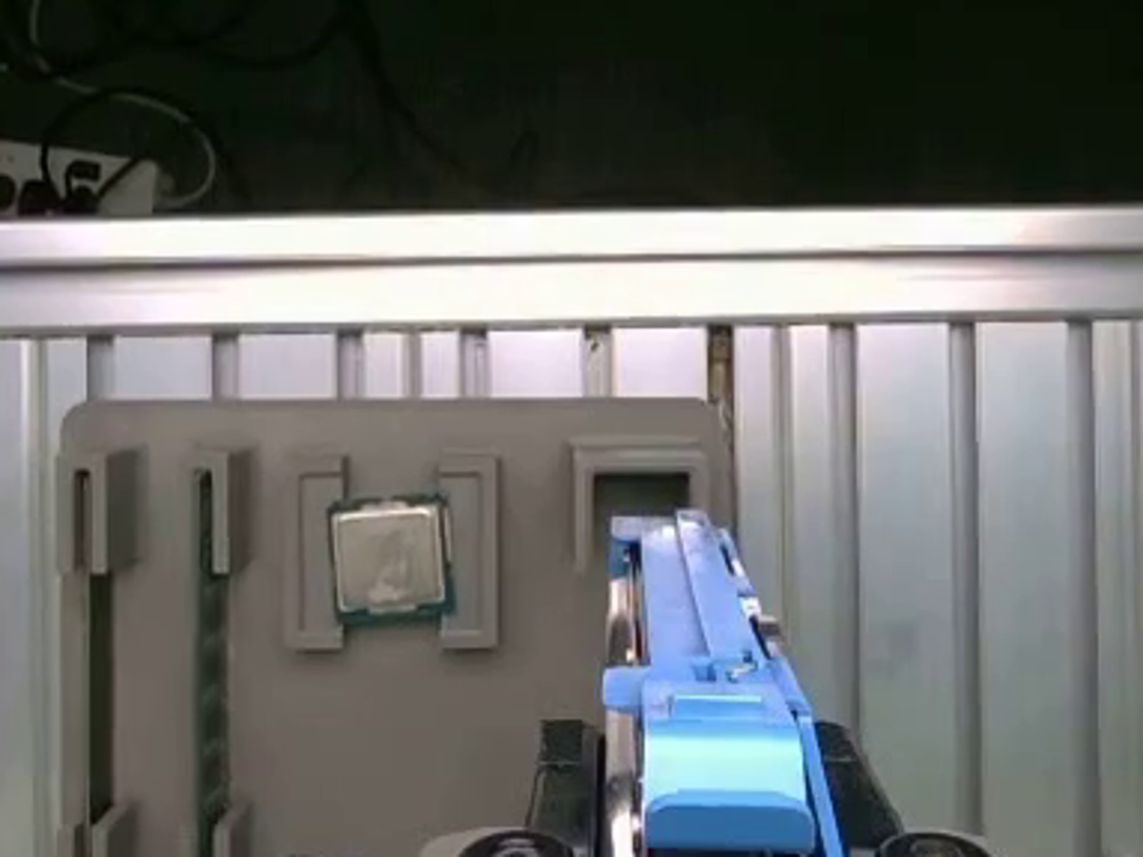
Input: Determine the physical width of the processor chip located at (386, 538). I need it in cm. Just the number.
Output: 3.6
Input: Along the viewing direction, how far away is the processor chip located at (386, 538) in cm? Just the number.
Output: 35.9
